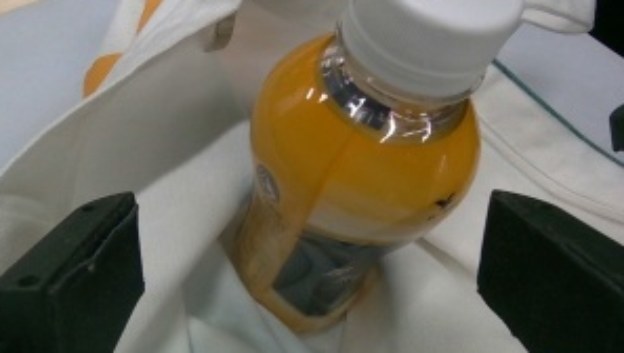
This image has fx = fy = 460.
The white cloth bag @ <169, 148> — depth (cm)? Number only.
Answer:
16.2
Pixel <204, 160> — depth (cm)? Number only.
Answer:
16.7
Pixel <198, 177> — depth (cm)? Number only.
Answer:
16.4
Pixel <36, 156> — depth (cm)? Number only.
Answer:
11.2
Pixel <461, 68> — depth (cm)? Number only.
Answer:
8.6
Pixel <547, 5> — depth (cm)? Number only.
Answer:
23.2
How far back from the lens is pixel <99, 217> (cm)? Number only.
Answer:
8.1
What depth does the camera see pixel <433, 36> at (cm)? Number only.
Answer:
8.1
